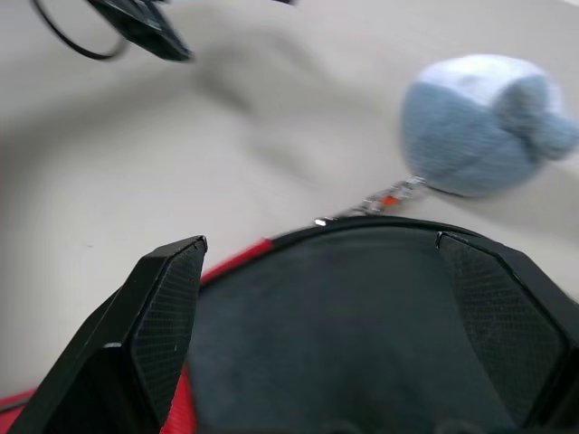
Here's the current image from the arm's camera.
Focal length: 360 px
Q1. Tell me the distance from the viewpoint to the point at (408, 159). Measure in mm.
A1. 226 millimeters

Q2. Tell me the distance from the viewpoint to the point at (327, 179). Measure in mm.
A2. 225 millimeters

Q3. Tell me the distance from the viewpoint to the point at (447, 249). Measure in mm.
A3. 99 millimeters

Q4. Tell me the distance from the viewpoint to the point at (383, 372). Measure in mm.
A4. 133 millimeters

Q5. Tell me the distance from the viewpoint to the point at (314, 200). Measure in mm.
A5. 215 millimeters

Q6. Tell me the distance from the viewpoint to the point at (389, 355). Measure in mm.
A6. 136 millimeters

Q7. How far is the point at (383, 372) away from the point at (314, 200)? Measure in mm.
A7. 109 millimeters

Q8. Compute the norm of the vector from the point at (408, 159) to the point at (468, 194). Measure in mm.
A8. 41 millimeters

